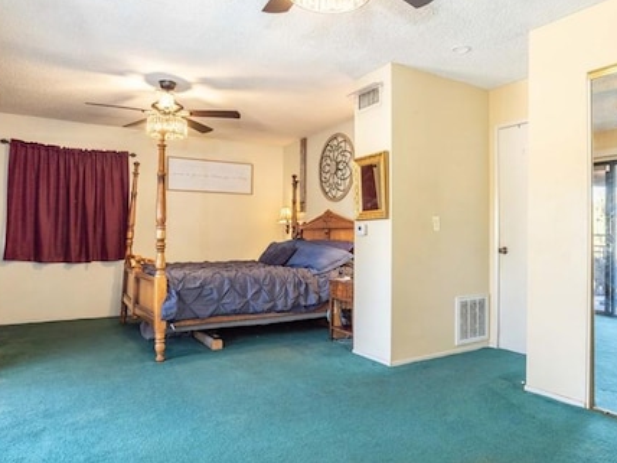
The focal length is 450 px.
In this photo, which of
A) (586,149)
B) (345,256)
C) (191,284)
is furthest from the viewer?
(345,256)

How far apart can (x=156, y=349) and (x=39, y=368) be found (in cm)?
85

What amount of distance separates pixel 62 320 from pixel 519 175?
17.9 feet

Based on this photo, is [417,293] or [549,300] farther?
[417,293]

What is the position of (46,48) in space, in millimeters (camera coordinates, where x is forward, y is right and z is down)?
(3579, -1939, -1366)

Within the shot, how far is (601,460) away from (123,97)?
4.91 m

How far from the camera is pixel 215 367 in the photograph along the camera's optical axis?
3.64 metres

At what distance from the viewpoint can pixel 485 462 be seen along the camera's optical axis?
78.0 inches

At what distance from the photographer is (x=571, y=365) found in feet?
8.80

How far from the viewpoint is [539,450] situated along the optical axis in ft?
6.79

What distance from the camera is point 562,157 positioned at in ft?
9.11

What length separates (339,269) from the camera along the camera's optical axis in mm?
4832

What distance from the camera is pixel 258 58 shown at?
12.0 ft

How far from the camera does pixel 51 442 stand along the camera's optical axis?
2377 millimetres

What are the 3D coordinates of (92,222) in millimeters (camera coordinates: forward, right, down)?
(5833, -2647, -100)

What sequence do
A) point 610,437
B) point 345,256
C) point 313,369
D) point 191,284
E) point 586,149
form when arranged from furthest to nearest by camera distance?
1. point 345,256
2. point 191,284
3. point 313,369
4. point 586,149
5. point 610,437

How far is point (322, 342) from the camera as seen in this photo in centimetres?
439

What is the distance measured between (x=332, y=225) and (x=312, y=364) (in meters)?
2.36

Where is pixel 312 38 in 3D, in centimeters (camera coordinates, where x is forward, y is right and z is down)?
(323, 4, -137)

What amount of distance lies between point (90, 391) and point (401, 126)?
9.90 feet

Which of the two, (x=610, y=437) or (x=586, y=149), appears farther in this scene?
(x=586, y=149)

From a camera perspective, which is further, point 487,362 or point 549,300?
point 487,362

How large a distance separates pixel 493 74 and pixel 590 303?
7.14ft
